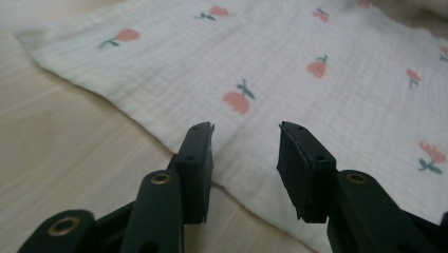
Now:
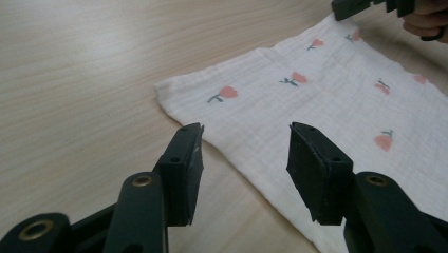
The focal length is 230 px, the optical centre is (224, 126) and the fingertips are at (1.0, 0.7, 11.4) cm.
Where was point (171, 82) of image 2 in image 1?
[47, 28]
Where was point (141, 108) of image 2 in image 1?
[5, 63]
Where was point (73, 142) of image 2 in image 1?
out of view
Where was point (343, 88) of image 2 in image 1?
[275, 18]
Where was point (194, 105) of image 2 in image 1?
[80, 53]
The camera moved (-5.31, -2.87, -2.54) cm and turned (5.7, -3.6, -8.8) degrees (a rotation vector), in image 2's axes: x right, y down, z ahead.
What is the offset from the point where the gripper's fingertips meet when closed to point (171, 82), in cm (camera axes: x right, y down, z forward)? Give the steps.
In image 1: (47, 28)
Lens distortion: small
Corrected for the turn = (47, 28) rotated by (-5.7, 3.6, 8.8) degrees = (89, 35)
Shift in x = 89 - 171 = -82 px
Pixels from centre = 89 - 224 = -135 px
Depth = (focal length * move right - pixels from centre * move ahead) / shift = (230 * (-5.31) - (-135) * (-2.54)) / (-82) = (-1221.3 - 342.9) / (-82) = -1564.2 / (-82) = 19.1 cm
Right of the camera = (x - centre x) * depth / focal length = (171 - 224) * 19.1 / 230 = -4.4 cm
Down from the camera = (y - centre y) * depth / focal length = (82 - 126) * 19.1 / 230 = -3.7 cm
Offset = (right, down, depth) - fingertips = (-4.4, -3.7, 19.1) - (1.0, 0.7, 11.4) = (-5.4, -4.4, 7.7) cm
Between the fingers? no
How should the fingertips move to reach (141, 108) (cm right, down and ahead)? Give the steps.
In image 1: (5, 63)
Lens distortion: small
Corrected for the turn = (5, 63) rotated by (-5.7, 3.6, 8.8) degrees = (46, 61)
Shift in x = 46 - 141 = -95 px
Pixels from centre = 46 - 224 = -178 px
Depth = (focal length * move right - pixels from centre * move ahead) / shift = (230 * (-5.31) - (-178) * (-2.54)) / (-95) = (-1221.3 - 452.12) / (-95) = -1673.42 / (-95) = 17.6 cm
Right of the camera = (x - centre x) * depth / focal length = (141 - 224) * 17.6 / 230 = -6.4 cm
Down from the camera = (y - centre y) * depth / focal length = (108 - 126) * 17.6 / 230 = -1.4 cm
Offset = (right, down, depth) - fingertips = (-6.4, -1.4, 17.6) - (1.0, 0.7, 11.4) = (-7.4, -2.1, 6.2) cm
Between the fingers? no
